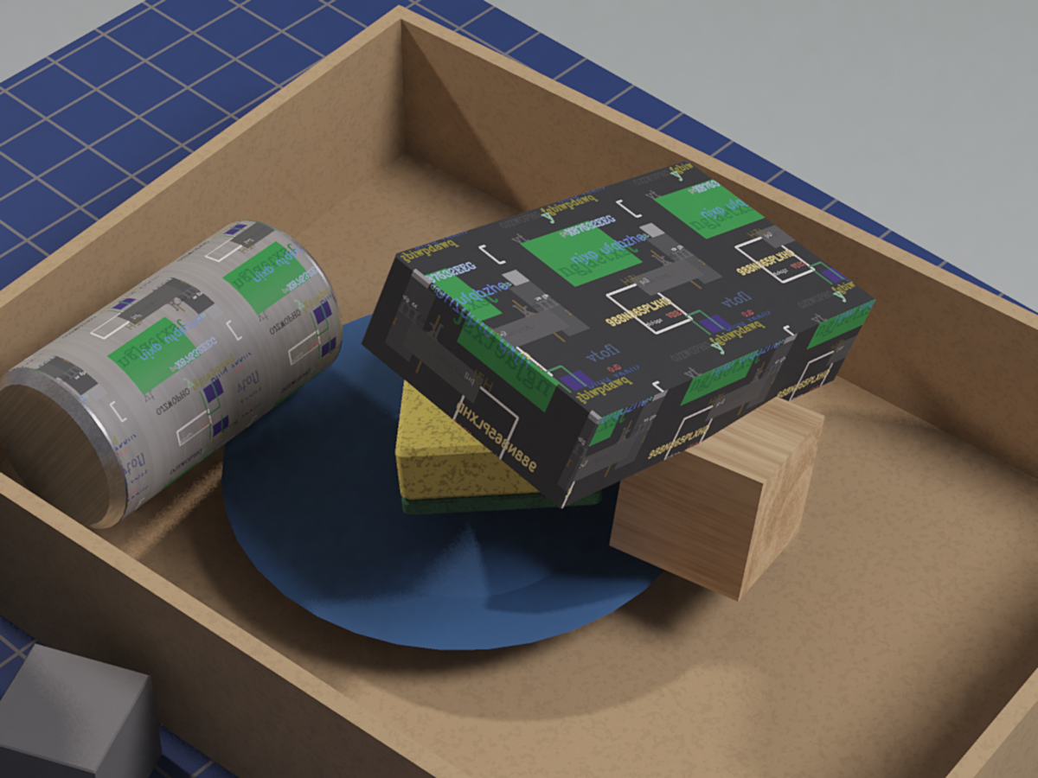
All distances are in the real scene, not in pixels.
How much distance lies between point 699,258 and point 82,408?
0.223m

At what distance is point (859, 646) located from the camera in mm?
934

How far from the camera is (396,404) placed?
101.4cm

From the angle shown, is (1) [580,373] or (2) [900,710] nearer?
(1) [580,373]

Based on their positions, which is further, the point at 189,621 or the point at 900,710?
the point at 900,710

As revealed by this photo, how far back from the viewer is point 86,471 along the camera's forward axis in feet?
2.968

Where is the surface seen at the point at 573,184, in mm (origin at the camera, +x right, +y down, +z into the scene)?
(22, -85, 1072)

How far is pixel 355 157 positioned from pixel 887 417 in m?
0.255

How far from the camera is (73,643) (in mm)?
920

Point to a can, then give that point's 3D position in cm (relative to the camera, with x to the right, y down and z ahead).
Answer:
(169, 373), at (-12.3, -0.6, 91.2)

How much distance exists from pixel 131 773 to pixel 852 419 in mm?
319

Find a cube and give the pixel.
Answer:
[723, 500]

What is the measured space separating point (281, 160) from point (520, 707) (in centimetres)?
27.1

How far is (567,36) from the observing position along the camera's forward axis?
101.32 inches

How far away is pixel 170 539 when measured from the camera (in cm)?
97.0

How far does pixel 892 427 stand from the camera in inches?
39.89

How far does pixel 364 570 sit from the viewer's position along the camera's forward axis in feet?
3.128

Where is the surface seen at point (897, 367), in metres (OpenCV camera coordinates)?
(0.147, -0.008, 1.009)

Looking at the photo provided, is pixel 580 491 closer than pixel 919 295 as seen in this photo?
Yes
